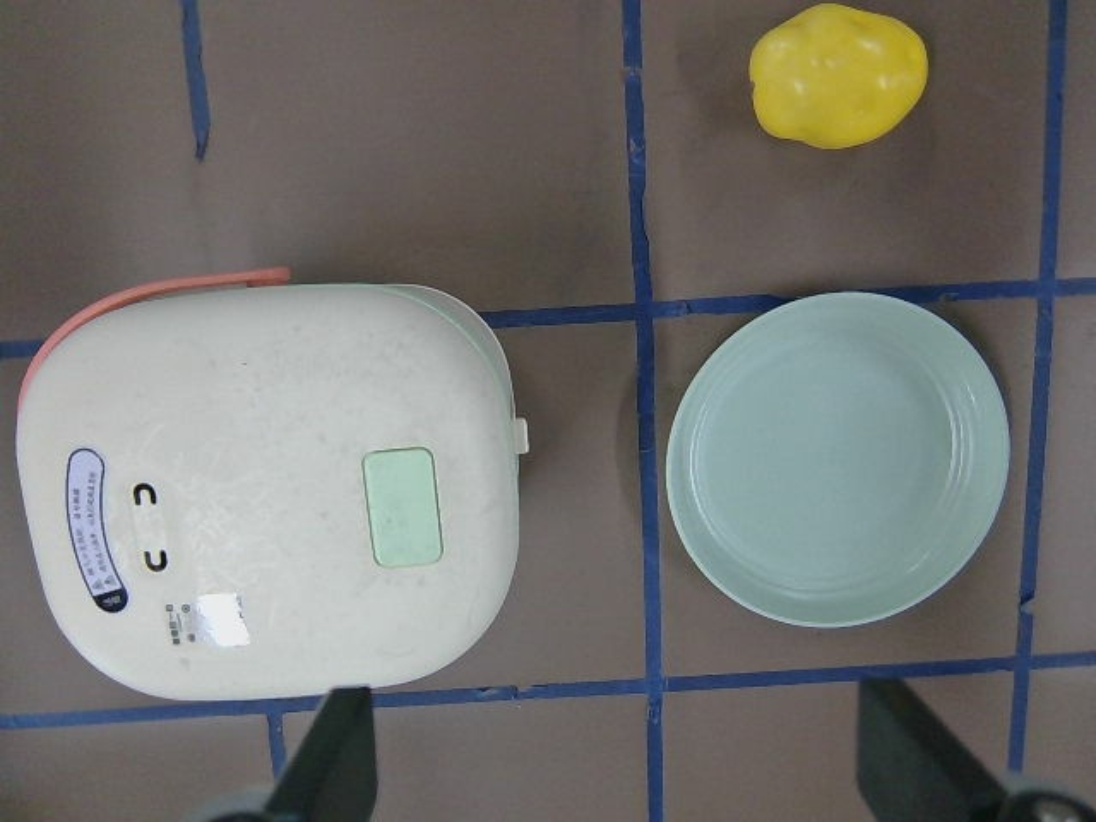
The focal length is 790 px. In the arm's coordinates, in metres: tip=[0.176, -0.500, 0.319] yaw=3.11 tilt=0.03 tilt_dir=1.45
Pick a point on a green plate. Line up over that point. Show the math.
Green plate: at (839, 454)
Spot straight below the gripper: (574, 441)
Offset right in the image ≈ 0.160 m
Offset up in the image ≈ -0.011 m
Image right, in the arm's axes = (cos(yaw), sin(yaw)) = (cos(3.11), sin(3.11)) = (-1.000, 0.032)
Image up, in the arm's axes = (-sin(yaw), cos(yaw)) = (-0.032, -1.000)
Move = offset right · image right + offset up · image up = 0.160 · (-1.000, 0.032) + (-0.011) · (-0.032, -1.000) = (-0.160, 0.016) m
Target = tip + move = (0.176, -0.500) + (-0.160, 0.016) = (0.016, -0.484) m
Distance to move = √((-0.160)² + 0.016²) = 0.161 m
Already lined up (within 0.02 m)? 0.161 ≥ 0.02, so no
